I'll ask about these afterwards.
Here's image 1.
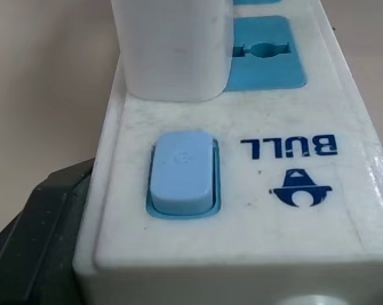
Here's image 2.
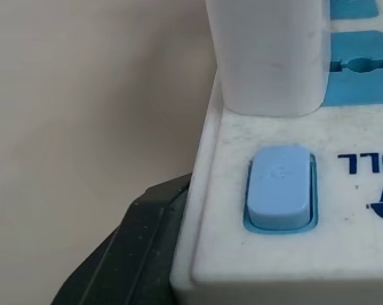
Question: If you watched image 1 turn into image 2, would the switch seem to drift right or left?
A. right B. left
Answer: A.

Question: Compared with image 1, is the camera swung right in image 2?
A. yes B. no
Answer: B.

